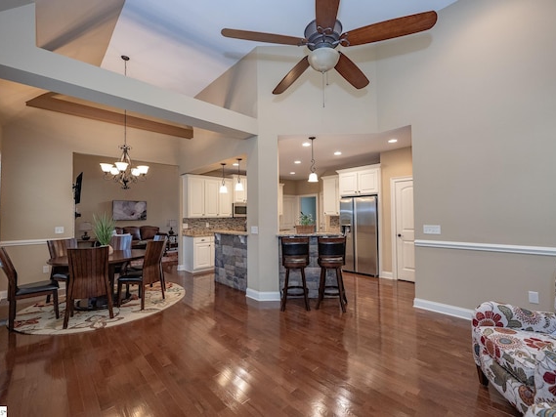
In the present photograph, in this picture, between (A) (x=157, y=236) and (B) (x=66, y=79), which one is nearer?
(B) (x=66, y=79)

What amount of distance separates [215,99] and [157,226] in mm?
6301

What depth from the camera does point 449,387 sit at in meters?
1.96

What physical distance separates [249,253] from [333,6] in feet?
11.2

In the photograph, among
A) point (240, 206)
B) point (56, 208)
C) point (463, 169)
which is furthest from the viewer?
point (240, 206)

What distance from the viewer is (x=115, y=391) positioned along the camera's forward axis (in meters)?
2.05

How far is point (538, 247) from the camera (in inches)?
107

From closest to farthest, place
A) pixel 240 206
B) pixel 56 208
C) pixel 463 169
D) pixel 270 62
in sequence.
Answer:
pixel 463 169
pixel 270 62
pixel 56 208
pixel 240 206

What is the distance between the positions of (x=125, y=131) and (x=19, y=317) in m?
3.90

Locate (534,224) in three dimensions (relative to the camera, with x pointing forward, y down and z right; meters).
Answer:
(2.75, 0.17, 2.76)

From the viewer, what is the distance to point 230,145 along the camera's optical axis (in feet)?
16.3

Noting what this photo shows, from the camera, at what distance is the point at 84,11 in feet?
9.58

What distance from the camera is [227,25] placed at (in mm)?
3674

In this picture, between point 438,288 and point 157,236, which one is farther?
point 157,236

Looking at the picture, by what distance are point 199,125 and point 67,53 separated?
1.97 metres

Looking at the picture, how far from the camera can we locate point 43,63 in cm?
250

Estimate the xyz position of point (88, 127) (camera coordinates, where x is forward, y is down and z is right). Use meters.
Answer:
(5.58, -1.66, -3.87)

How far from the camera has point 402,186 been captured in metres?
5.21

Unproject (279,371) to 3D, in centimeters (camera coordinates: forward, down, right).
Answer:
(224, 138, 2)

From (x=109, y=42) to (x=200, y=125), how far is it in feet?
6.46

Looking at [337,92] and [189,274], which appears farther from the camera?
[189,274]

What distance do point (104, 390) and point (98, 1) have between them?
12.3 ft

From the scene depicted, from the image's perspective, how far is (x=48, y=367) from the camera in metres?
2.43
